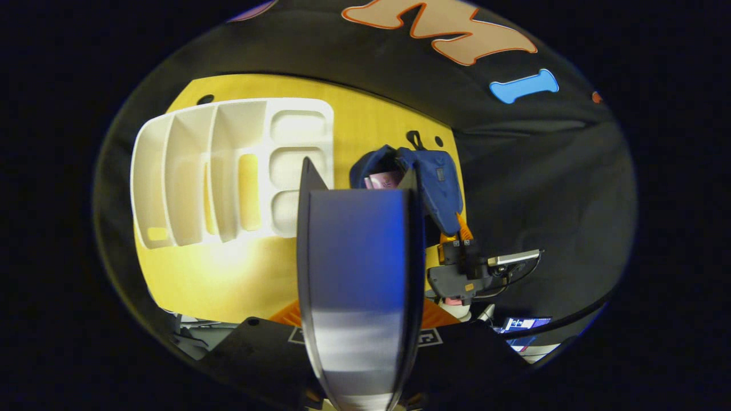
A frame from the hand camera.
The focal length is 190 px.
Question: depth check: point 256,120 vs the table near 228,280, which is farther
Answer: the table near 228,280

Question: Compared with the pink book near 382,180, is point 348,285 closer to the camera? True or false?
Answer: true

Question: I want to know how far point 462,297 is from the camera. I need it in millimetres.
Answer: 303 millimetres

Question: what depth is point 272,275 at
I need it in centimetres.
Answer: 36.5 centimetres

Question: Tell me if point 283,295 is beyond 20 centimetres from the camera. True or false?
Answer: true

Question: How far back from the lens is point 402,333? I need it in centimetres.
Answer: 6.1 centimetres

